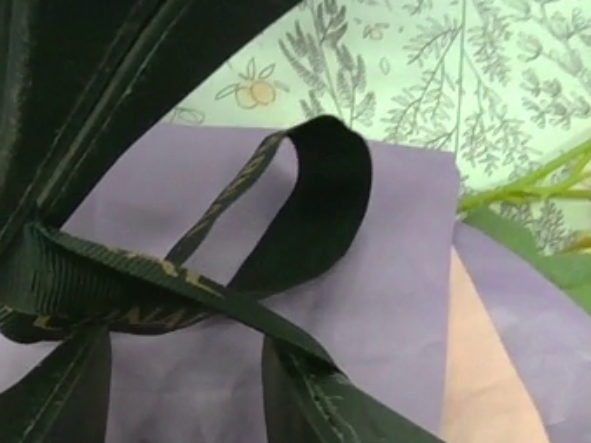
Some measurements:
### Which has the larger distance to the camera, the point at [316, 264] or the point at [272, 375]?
The point at [316, 264]

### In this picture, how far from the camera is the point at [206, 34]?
4 inches

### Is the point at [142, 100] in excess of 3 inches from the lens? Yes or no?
Yes

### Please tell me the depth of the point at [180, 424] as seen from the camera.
6 inches

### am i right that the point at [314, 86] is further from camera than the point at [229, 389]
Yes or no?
Yes

